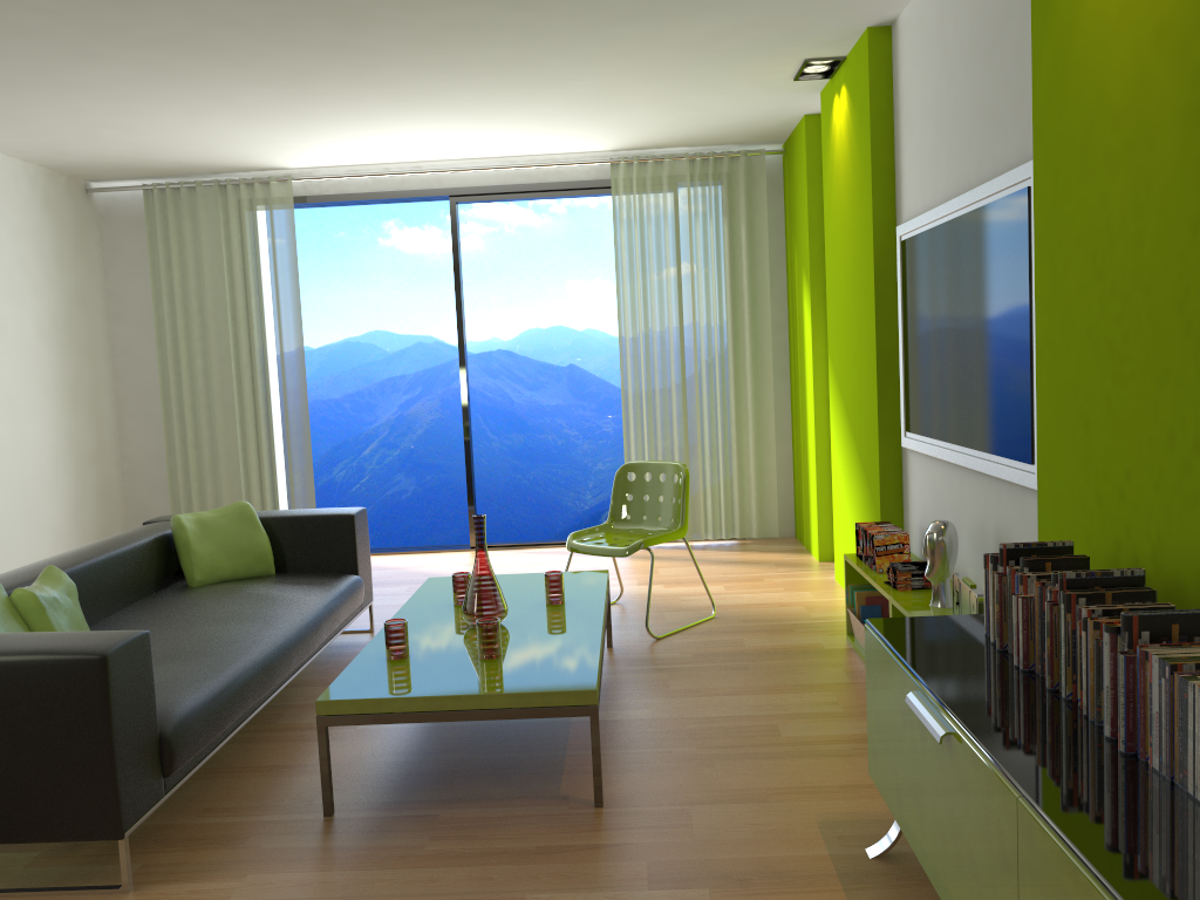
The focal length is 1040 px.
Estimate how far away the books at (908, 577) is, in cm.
389.2
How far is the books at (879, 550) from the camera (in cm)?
429.5
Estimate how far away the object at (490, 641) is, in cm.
333.7
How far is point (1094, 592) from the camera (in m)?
2.024
